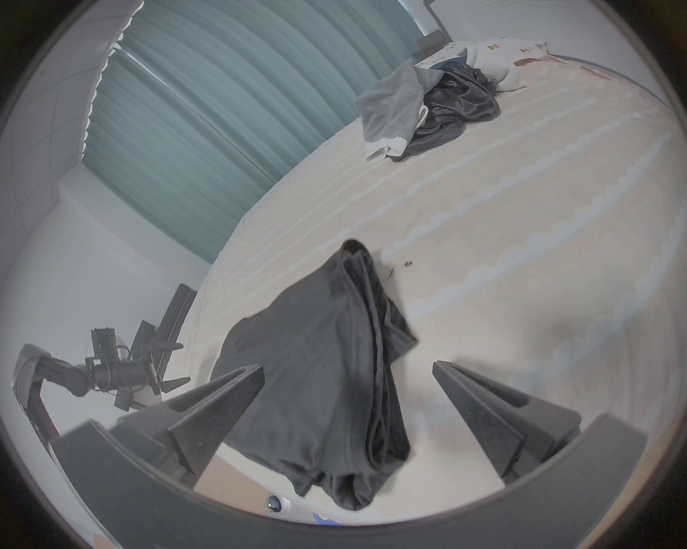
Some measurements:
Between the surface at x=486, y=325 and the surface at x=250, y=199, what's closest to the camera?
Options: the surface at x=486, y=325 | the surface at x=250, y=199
the surface at x=486, y=325
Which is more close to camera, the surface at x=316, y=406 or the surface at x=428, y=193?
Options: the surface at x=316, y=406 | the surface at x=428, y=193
the surface at x=316, y=406
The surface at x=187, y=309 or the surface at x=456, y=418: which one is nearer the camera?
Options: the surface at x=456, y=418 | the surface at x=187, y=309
the surface at x=456, y=418
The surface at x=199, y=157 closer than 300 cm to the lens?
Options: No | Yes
Yes
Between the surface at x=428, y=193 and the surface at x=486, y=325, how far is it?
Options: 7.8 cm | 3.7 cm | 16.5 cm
16.5 cm
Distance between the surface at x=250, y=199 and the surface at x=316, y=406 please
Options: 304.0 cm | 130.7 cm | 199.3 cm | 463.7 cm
199.3 cm
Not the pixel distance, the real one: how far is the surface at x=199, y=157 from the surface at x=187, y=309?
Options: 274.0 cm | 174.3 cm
174.3 cm
